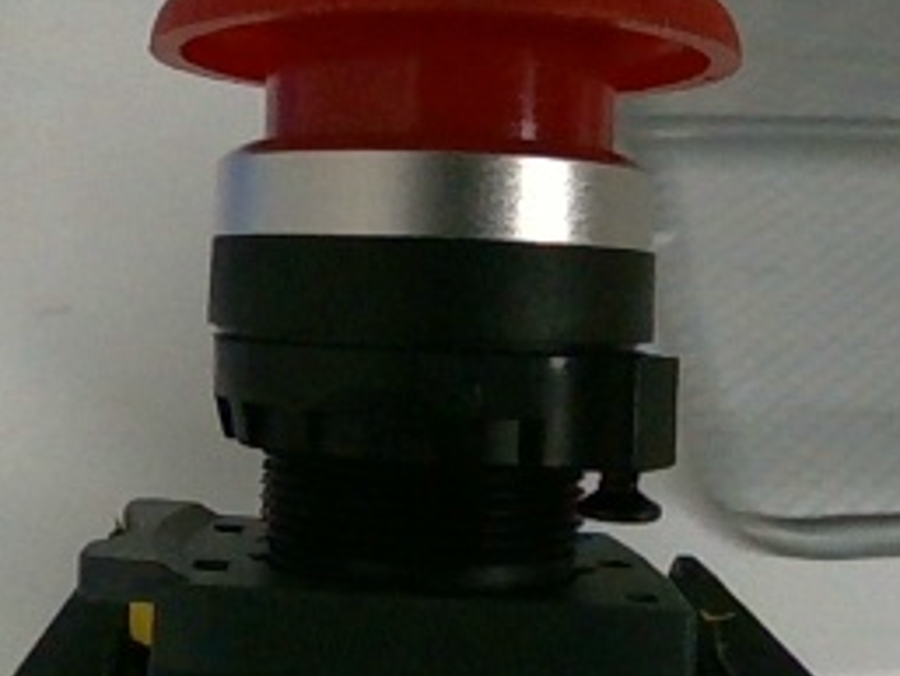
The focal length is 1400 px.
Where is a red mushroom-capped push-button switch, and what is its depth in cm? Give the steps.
Pixel: (414, 40)
Edge pixels: (156, 34), (737, 53)
Size in the image = √((737 − 156)² + (53 − 34)²) = 581 px
Actual size ≈ 3.5 cm
Depth = focal length × actual size ÷ size in the image = 1400 × 3.5 ÷ 581 = 8.4 cm
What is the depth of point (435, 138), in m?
0.081
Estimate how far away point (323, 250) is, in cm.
8.2
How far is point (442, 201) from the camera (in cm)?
8.0
